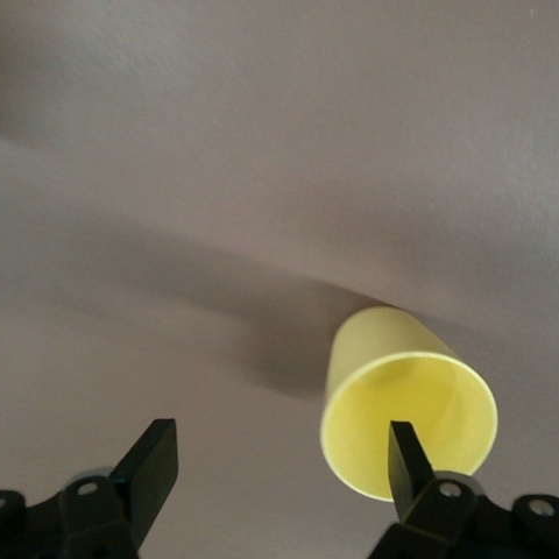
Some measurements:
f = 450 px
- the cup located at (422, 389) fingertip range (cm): 12
